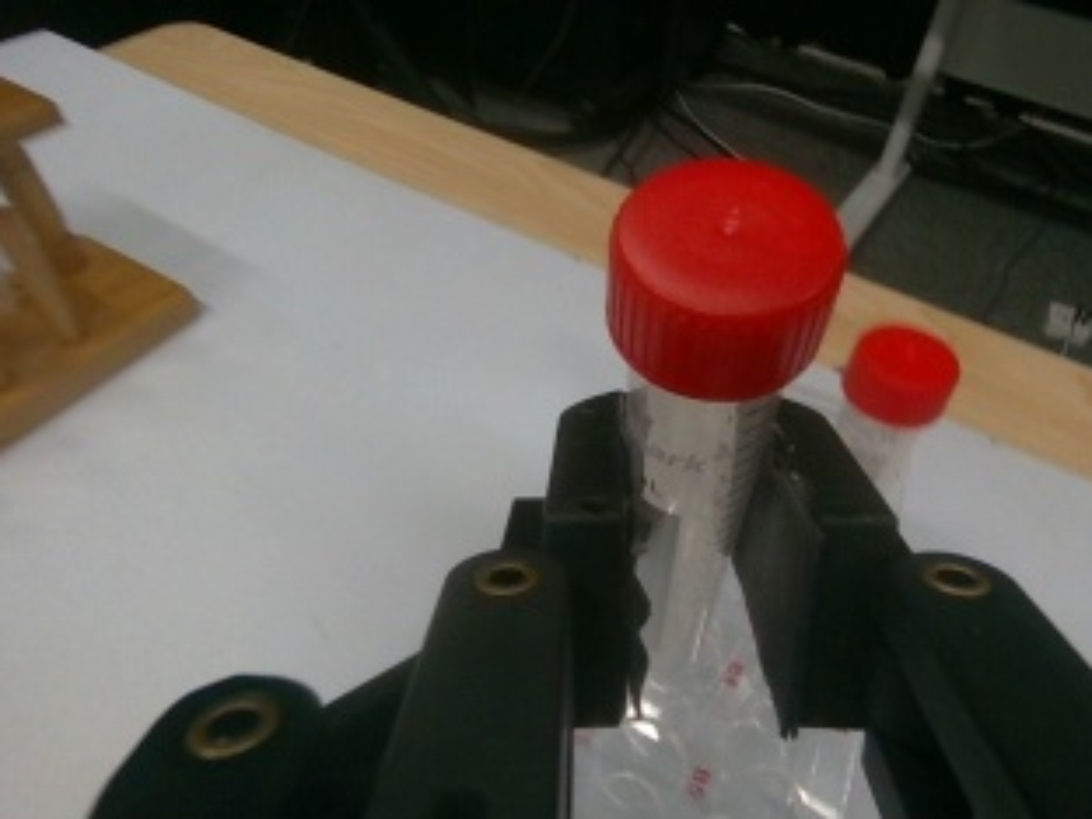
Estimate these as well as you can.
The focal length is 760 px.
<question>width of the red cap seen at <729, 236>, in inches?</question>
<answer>0.6 inches</answer>
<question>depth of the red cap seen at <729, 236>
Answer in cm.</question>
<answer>5.3 centimeters</answer>
